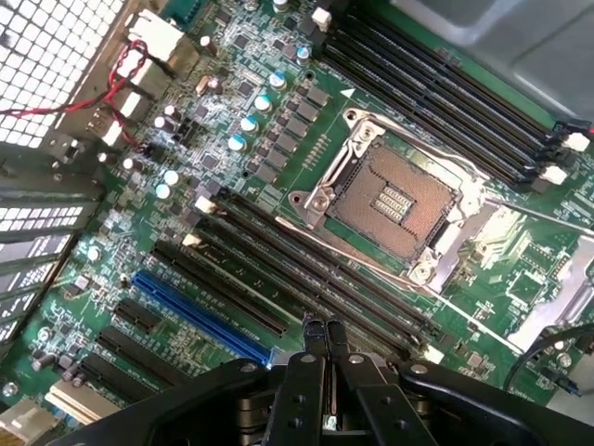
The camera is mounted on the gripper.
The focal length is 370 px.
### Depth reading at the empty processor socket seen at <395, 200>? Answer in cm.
20.9 cm.

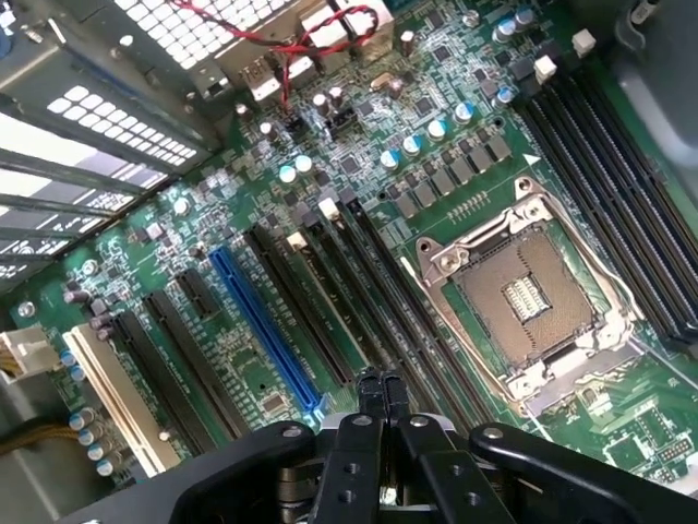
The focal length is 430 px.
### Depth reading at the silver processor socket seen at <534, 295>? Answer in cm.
20.8 cm.

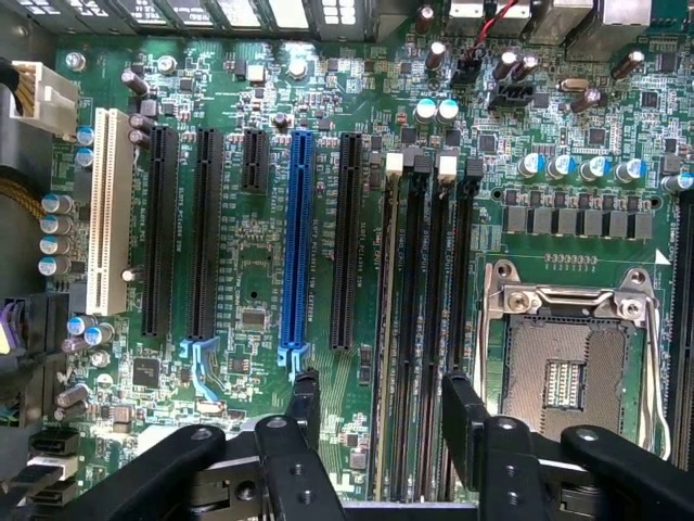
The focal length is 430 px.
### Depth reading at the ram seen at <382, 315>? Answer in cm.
18.4 cm.

